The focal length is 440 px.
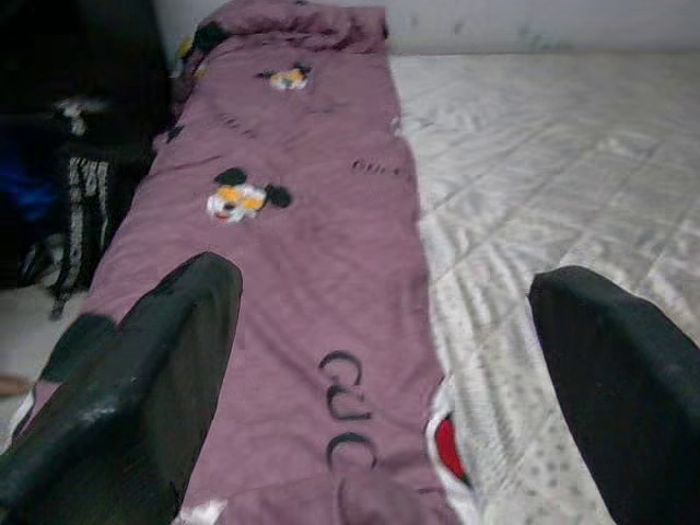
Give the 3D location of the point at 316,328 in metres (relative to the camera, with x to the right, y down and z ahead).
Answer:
(-0.035, 0.076, 0.479)

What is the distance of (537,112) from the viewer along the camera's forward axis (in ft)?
3.173

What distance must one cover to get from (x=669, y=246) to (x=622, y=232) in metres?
0.061

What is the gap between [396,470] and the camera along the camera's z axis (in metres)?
0.366

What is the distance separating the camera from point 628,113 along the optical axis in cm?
96.4

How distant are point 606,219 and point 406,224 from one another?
31.9 centimetres

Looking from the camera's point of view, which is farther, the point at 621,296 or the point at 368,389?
the point at 368,389

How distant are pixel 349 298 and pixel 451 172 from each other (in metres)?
0.380

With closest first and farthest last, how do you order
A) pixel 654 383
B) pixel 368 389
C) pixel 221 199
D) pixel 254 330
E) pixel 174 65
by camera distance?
pixel 654 383, pixel 368 389, pixel 254 330, pixel 221 199, pixel 174 65

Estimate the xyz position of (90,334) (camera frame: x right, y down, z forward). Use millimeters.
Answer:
(-288, 84, 493)

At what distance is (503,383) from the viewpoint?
0.467m

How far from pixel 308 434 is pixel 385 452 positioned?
0.069 m

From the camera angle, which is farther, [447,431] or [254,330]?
[254,330]

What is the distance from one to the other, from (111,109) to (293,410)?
87.5cm

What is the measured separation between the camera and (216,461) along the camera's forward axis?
0.380 meters

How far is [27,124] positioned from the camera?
95.9cm

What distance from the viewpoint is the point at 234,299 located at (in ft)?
0.318

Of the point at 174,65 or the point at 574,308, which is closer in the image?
the point at 574,308

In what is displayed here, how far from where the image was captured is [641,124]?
0.923m

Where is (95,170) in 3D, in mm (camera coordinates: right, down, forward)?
(-544, -189, 953)

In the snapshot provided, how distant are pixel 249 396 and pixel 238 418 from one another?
2.3 cm

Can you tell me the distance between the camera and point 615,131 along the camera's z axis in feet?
2.941

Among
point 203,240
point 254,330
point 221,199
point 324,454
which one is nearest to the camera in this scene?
point 324,454
